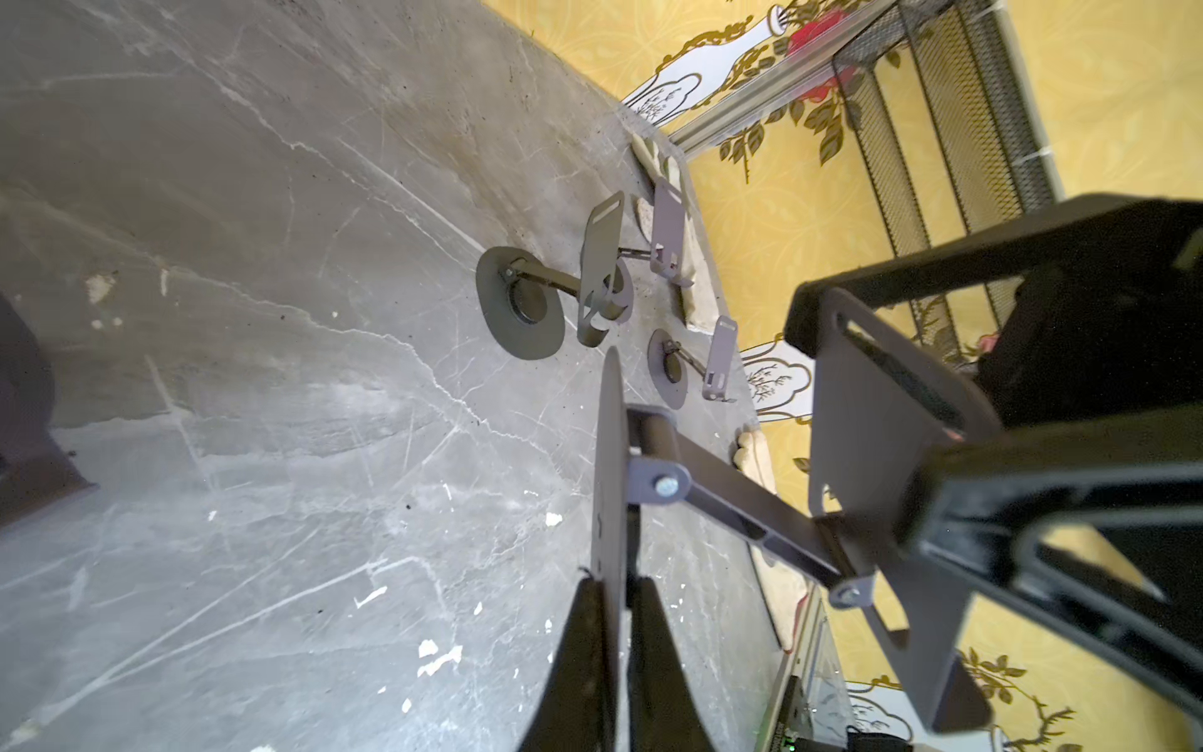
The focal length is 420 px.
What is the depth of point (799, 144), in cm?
66.5
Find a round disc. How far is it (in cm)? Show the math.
Position in the image: (528, 338)
Opposite edges: (503, 246), (536, 359)
Size in the image = sqrt((536 - 503)**2 + (359 - 246)**2) = 118 px
Real size ~ 8.2 cm
Depth = focal length * real size / size in the image = 420 * 8.2 / 118 = 29.2 cm
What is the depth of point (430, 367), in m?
0.240
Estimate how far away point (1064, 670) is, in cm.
56.7
